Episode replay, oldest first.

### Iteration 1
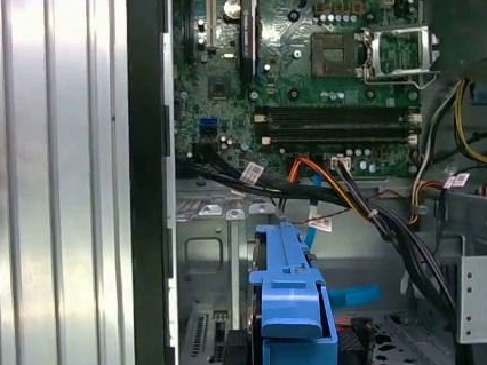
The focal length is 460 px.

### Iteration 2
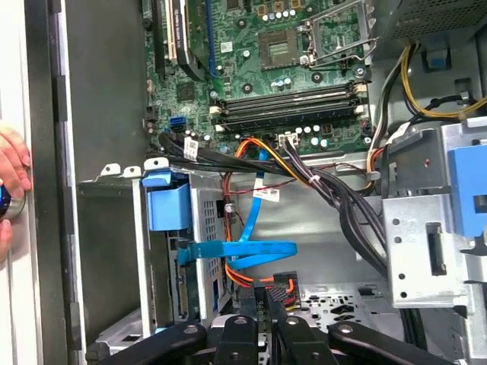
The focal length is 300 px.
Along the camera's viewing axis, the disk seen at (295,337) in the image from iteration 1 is 0.122 metres out.
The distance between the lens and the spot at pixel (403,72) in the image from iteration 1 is 0.420 metres.
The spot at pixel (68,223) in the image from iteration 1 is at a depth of 0.451 metres.
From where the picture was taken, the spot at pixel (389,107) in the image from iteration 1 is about 0.432 metres away.
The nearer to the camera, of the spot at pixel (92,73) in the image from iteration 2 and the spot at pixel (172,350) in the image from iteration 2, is the spot at pixel (172,350) in the image from iteration 2.
